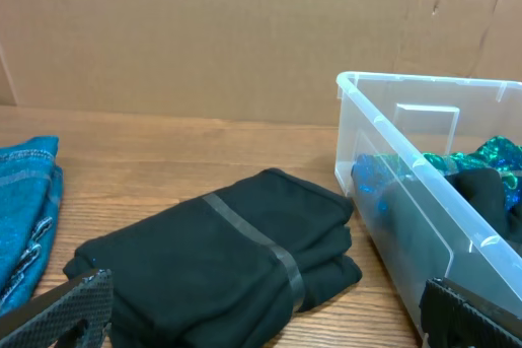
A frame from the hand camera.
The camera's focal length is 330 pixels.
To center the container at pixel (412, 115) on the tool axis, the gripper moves 19.6 centimeters right and 5.6 centimeters down.
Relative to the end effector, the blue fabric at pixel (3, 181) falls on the left.
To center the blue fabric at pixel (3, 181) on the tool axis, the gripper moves 26.6 centimeters left and 7.9 centimeters down.
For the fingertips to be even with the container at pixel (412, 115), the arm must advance 37.0 centimeters.
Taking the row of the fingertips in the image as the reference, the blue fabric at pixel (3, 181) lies above it.
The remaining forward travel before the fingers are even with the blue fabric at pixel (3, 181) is 21.8 centimeters.
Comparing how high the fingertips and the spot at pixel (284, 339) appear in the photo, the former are higher.
